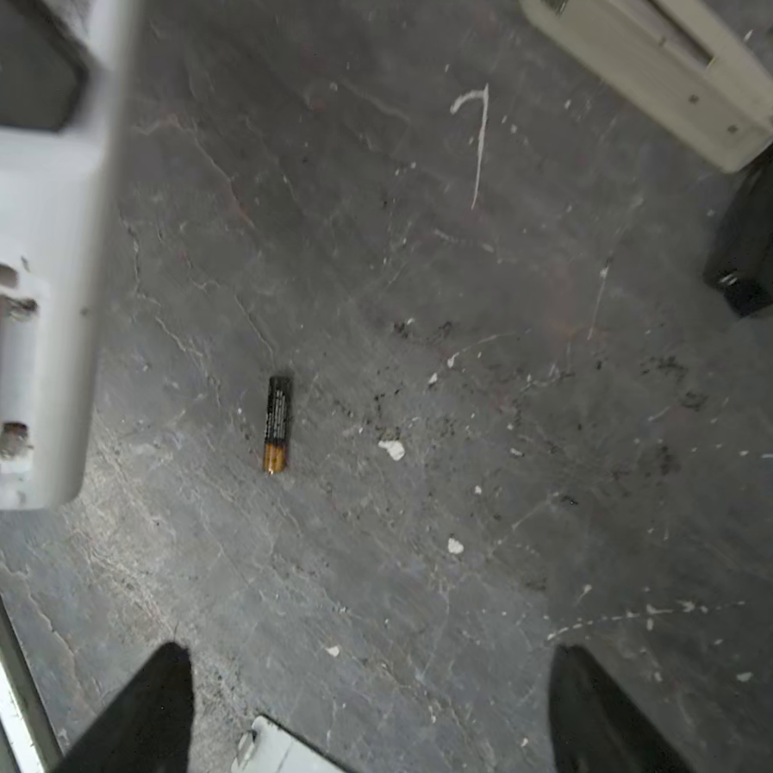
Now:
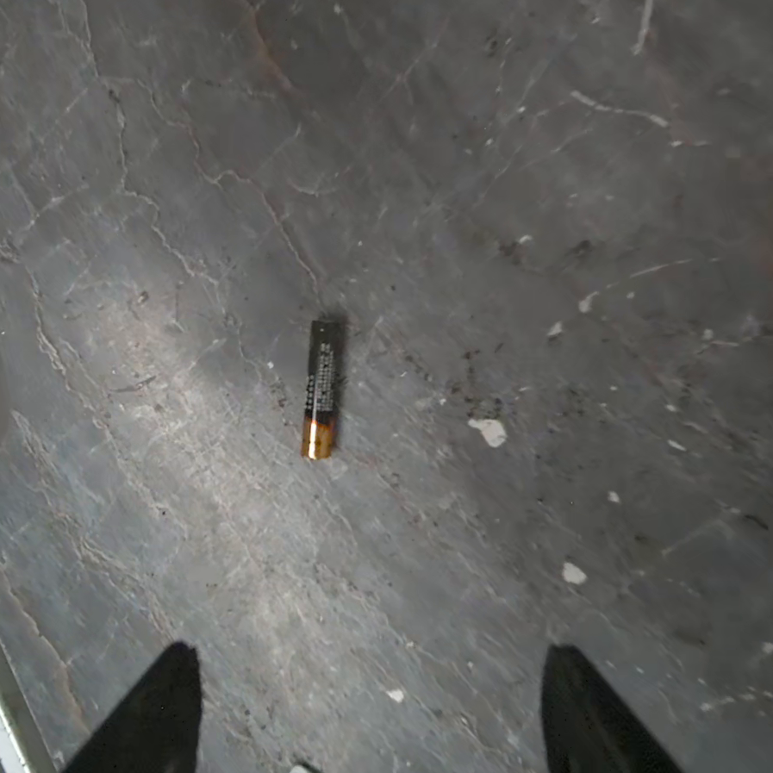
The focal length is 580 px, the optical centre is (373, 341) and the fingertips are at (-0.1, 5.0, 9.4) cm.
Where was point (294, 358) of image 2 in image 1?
[256, 405]
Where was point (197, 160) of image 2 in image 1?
[189, 273]
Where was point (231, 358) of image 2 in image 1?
[211, 407]
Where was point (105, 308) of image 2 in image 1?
[119, 375]
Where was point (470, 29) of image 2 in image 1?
[370, 193]
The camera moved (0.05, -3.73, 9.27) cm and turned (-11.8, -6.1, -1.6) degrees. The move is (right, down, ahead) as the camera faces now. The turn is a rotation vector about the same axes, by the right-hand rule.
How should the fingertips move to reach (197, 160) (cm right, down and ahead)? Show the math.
Same point in image 1: (189, 273)
Lens distortion: small
Without the rotation = (189, 273) rotated by (11.8, 6.1, 1.6) degrees = (252, 146)
Disparity in x = 252 - 197 = 55 px
Pixels from centre = 252 - 373 = -121 px
Depth = (focal length × move right - pixels from centre × move ahead) / disparity = (580 × 0.05 - (-121) × 9.27) / 55 = (29 - (-1121.67)) / 55 = 1150.67 / 55 = 20.9 cm
Right of the camera ≈ -6.3 cm
Down from the camera ≈ -6.1 cm
Offset = (right, down, depth) - fingertips = (-6.3, -6.1, 20.9) - (-0.1, 5.0, 9.4) = (-6.2, -11.1, 11.5) cm
Is that point where the fingertips would close? no
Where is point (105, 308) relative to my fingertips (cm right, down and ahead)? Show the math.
Same point in image 1: (119, 375)
Lens distortion: small
Without the rotation = (119, 375) rotated by (11.8, 6.1, 1.6) degrees = (188, 250)
Disparity in x = 188 - 105 = 83 px
Pixels from centre = 188 - 373 = -185 px
Depth = (focal length × move right - pixels from centre × move ahead) / disparity = (580 × 0.05 - (-185) × 9.27) / 83 = (29 - (-1714.95)) / 83 = 1743.95 / 83 = 21.0 cm
Right of the camera = (x - centre x) × depth / focal length = (105 - 373) × 21.0 / 580 = -9.7 cm
Down from the camera = (y - centre y) × depth / focal length = (308 - 341) × 21.0 / 580 = -1.2 cm
Offset = (right, down, depth) - fingertips = (-9.7, -1.2, 21.0) - (-0.1, 5.0, 9.4) = (-9.6, -6.2, 11.6) cm
Is that point where the fingertips would close? no
